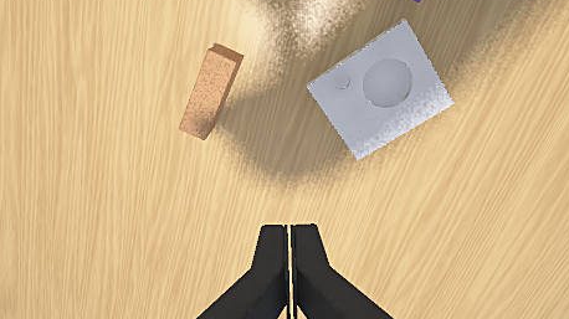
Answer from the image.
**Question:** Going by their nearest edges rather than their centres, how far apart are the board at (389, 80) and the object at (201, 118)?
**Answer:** About 55 mm.

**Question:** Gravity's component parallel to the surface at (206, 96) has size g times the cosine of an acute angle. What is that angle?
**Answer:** About 90 degrees.

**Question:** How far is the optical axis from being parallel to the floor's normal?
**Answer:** About 24 degrees.

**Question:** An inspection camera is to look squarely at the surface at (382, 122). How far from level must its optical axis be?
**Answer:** About 90 degrees.

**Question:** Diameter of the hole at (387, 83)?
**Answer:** About 39 mm.

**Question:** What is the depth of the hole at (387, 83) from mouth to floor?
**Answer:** About 6 mm.

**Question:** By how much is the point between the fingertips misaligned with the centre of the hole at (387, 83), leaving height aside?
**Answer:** About 73 mm.

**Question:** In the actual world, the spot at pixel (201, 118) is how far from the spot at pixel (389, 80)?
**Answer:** About 150 mm.

